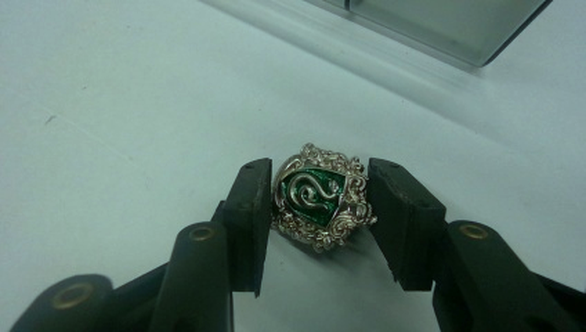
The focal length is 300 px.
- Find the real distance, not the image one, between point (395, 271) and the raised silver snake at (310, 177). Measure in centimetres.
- 3.4 centimetres
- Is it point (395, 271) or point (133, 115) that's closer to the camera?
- point (395, 271)
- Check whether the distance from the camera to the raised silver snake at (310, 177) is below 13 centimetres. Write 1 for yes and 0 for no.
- 1
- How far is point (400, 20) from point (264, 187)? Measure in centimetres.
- 9.8 centimetres
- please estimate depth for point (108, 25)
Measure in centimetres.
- 14.2 centimetres
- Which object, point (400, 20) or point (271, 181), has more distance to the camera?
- point (400, 20)
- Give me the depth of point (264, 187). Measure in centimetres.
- 8.2 centimetres
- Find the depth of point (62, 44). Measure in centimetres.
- 13.9 centimetres
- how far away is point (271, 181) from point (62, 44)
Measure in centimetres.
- 12.6 centimetres
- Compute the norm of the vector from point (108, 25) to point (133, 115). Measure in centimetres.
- 5.2 centimetres
